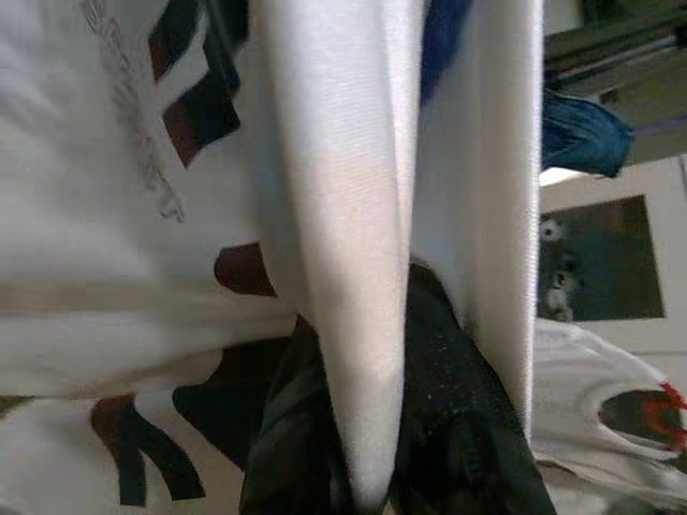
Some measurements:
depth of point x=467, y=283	7 centimeters
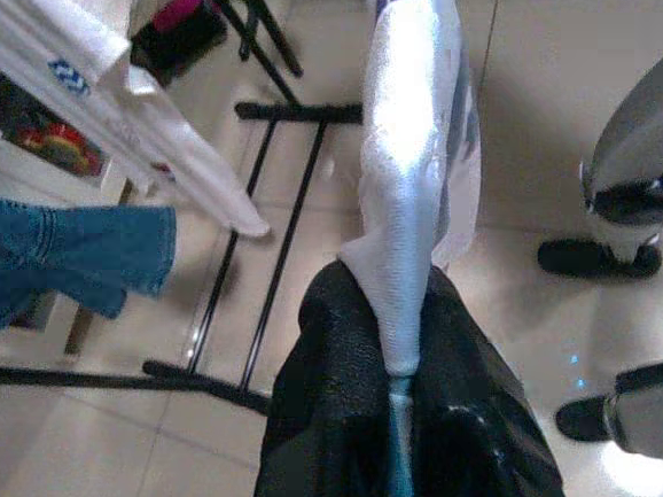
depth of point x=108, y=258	49 centimeters
